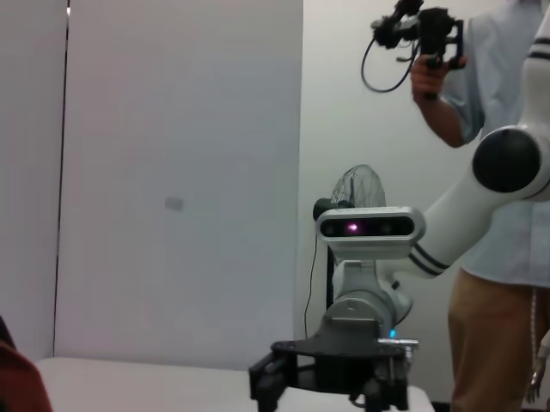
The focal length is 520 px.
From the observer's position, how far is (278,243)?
0.826 metres

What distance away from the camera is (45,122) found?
83.5 centimetres

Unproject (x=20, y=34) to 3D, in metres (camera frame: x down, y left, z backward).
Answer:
(-0.255, 0.365, -0.776)

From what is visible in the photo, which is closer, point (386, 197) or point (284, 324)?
point (284, 324)

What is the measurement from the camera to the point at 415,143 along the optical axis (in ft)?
8.085

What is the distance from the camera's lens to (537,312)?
1.107 meters

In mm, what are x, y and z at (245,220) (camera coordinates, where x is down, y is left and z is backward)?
(19, 38, -832)

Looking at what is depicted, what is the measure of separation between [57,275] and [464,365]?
88.3cm

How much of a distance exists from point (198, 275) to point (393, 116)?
1854 millimetres

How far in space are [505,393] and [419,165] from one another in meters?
1.466

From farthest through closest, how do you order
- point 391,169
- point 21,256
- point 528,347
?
point 391,169, point 528,347, point 21,256

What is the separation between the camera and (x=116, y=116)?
0.858 metres

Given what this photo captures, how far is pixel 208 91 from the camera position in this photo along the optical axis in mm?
834

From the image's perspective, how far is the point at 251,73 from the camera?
2.700 ft

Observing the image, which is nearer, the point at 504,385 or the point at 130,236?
the point at 130,236

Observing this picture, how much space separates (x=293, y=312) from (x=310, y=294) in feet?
6.019

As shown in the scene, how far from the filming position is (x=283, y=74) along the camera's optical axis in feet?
2.678

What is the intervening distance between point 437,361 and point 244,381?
2016 mm

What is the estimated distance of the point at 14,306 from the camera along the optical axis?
0.794 meters

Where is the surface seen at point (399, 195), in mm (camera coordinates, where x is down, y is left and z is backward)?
(-62, -615, -2482)

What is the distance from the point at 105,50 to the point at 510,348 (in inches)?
39.15

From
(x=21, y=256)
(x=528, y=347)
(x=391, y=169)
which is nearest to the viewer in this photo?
(x=21, y=256)
